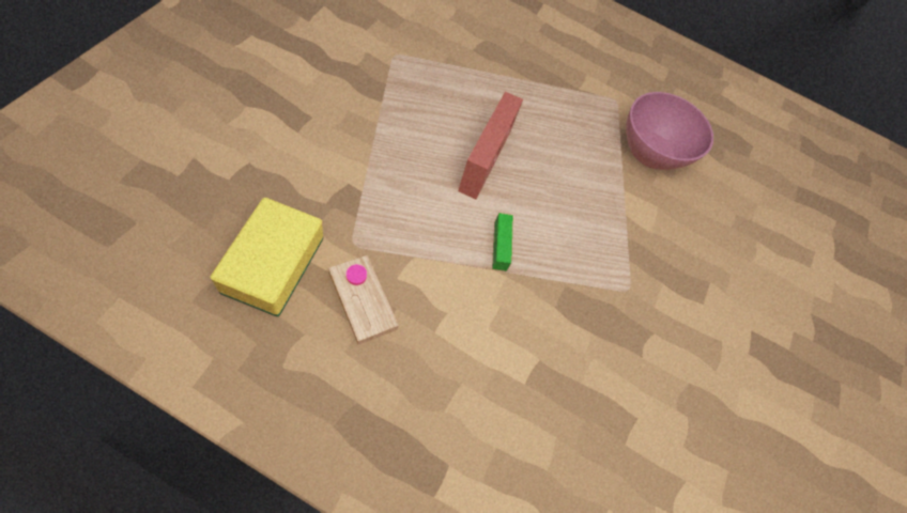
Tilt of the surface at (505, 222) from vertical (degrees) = 90
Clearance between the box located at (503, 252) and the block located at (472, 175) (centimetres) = 3.4
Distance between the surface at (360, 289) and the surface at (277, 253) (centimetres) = 8.4
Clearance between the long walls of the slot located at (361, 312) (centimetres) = 0.8
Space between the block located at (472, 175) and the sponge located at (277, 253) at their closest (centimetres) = 15.9
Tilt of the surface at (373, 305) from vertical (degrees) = 90
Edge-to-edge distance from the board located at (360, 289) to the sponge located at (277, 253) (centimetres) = 2.1
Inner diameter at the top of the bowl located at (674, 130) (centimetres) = 10.2
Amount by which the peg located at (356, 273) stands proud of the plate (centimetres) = 0.7
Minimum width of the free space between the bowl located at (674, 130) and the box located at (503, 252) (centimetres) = 18.6
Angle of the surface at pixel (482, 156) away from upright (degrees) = 90
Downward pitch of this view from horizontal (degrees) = 61
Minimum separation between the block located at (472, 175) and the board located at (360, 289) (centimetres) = 13.4
